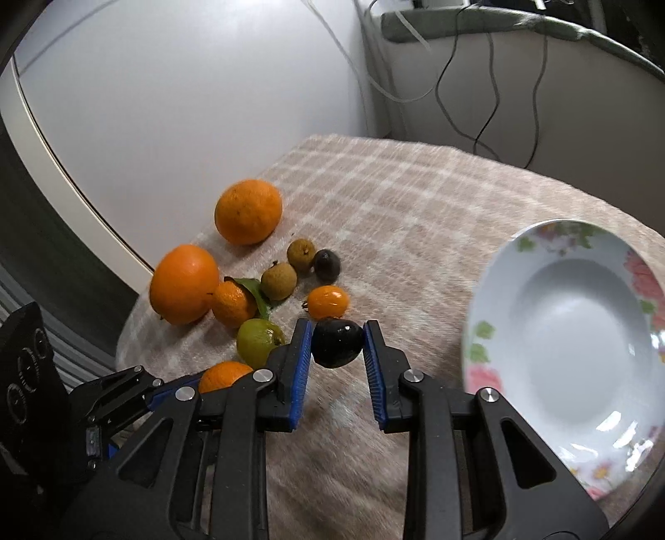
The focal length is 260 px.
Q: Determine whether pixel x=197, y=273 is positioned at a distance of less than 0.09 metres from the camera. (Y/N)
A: N
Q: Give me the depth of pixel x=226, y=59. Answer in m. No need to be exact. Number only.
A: 0.26
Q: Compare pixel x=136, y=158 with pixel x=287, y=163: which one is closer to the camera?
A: pixel x=136, y=158
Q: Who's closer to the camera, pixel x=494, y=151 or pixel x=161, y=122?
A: pixel x=161, y=122
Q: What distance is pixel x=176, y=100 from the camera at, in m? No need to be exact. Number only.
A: 0.24
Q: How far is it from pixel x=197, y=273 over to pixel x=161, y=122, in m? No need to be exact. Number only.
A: 0.23
